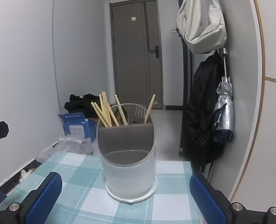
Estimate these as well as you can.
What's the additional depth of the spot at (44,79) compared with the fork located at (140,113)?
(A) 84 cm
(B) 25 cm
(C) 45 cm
A
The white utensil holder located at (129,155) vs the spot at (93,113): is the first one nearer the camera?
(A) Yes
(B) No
A
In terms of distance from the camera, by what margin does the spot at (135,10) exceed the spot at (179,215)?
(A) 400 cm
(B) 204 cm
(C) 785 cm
B
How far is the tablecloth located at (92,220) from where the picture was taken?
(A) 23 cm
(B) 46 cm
A
